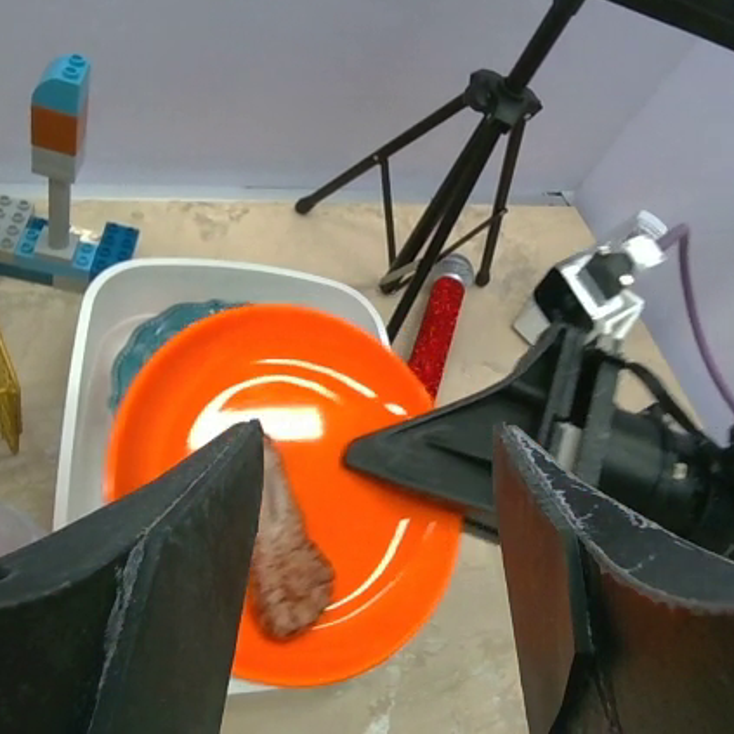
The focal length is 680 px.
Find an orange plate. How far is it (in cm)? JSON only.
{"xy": [292, 368], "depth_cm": 30.1}
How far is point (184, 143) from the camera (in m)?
0.734
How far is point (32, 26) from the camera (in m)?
0.579
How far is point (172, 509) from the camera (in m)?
0.094
